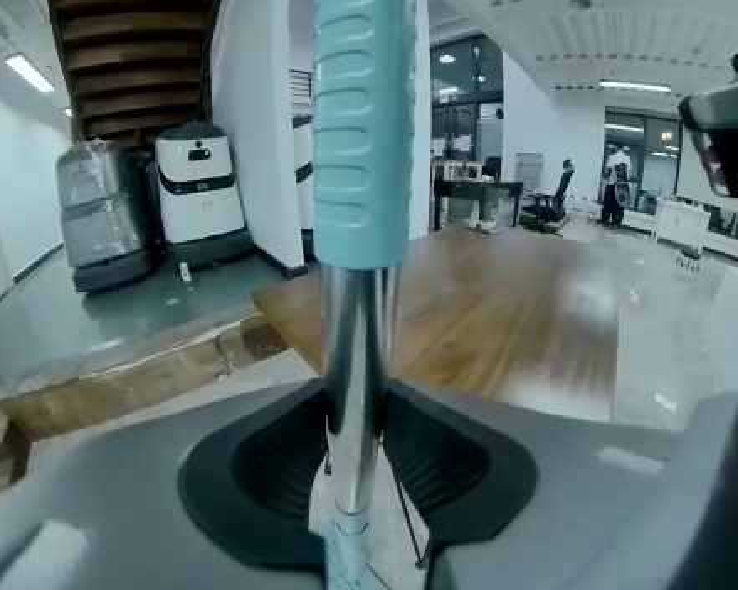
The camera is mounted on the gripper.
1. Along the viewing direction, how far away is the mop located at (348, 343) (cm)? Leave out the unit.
8.2
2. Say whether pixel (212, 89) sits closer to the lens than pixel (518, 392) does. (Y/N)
N.
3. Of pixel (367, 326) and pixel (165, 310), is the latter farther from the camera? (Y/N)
Y.
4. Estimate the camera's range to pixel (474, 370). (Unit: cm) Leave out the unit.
32.8
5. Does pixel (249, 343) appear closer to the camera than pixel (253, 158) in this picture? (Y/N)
Y.
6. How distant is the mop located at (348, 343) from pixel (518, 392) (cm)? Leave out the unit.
30.1
